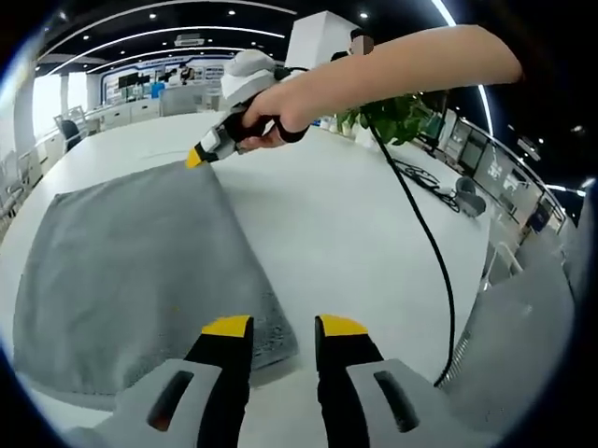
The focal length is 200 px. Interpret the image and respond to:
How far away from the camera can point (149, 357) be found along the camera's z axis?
0.10 meters

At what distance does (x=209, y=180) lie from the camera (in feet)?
0.97

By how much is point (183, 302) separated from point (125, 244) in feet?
0.37

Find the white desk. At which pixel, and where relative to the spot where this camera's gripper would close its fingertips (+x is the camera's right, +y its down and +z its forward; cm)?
[346,224], offset (8.0, -5.5, 14.8)

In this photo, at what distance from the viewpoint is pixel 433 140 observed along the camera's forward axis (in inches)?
56.79

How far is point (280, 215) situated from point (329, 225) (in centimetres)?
6.6

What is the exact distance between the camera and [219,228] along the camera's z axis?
0.22m

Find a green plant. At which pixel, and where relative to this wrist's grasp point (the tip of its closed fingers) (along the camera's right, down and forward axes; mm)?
(392, 117), offset (350, -430, 412)

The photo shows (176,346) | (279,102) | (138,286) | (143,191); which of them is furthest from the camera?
(143,191)

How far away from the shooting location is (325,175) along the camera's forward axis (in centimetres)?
39.1

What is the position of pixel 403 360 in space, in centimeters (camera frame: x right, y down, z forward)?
(10.3, 12.2, 13.0)

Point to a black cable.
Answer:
(429, 233)

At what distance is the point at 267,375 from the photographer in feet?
0.37

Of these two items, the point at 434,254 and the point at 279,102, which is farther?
the point at 434,254

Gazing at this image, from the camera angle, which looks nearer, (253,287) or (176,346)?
(176,346)

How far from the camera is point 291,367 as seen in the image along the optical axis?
12.1 centimetres

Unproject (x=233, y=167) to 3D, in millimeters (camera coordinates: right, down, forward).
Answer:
(-109, -113, 349)

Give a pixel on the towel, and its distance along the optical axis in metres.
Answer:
[131, 261], 0.155 metres

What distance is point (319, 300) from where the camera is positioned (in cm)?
17.3

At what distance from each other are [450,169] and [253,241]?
1.65 m

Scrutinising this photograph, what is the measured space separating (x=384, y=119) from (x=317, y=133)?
27.2 cm
